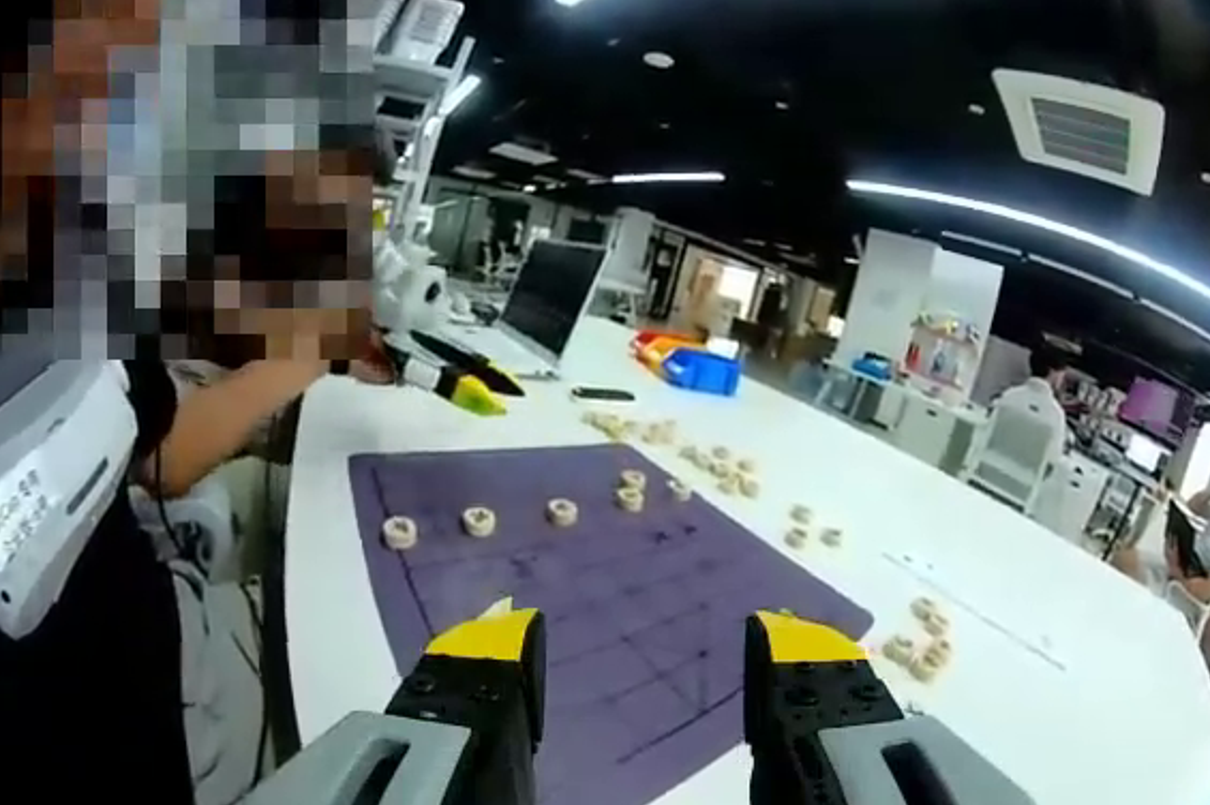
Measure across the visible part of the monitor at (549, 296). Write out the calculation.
Actual size ≈ 22.8 cm
Endpoints: (528, 342), (573, 245)
Size in pixels = √((573 − 528)² + (342 − 245)²) = 107 px
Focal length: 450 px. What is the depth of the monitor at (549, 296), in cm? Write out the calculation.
Depth = focal length × actual size / size in pixels = 450 × 22.8 / 107 = 95.9 cm
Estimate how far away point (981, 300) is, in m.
3.104
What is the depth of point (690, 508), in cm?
48.2
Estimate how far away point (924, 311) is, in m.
3.501
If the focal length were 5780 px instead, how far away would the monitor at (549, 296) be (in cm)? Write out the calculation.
Depth = focal length × actual size / size in pixels = 5780 × 22.8 / 107 = 1231.6 cm
